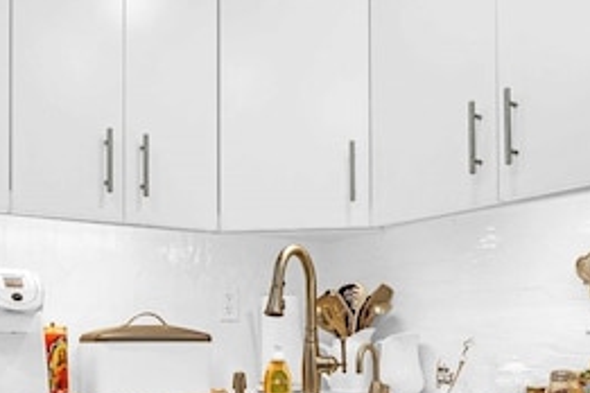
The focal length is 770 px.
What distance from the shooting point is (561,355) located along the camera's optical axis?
1.88 meters

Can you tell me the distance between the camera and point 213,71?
7.59 feet

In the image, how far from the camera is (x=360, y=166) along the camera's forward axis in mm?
2213

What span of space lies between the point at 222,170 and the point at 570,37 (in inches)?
41.7

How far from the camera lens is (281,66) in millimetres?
2297

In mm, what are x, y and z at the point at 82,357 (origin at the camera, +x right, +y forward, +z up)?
(-606, 2182, -464)

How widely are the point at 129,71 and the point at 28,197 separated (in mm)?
456

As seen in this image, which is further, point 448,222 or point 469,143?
point 448,222

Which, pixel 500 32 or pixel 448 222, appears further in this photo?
pixel 448 222

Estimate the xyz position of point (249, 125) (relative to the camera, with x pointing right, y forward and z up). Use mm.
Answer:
(-130, 2291, 200)

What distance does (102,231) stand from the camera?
2338 mm

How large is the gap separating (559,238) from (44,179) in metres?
1.30

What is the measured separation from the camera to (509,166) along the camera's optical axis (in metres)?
1.71

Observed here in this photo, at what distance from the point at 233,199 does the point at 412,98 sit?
593mm

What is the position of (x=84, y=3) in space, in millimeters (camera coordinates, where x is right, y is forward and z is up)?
(-546, 2110, 495)

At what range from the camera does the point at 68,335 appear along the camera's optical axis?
2222 millimetres

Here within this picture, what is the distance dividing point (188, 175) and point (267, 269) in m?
0.54

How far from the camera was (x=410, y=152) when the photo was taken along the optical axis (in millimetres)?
2044

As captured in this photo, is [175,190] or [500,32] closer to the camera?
[500,32]

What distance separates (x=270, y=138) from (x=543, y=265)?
0.85 meters

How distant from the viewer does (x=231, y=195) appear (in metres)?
2.27
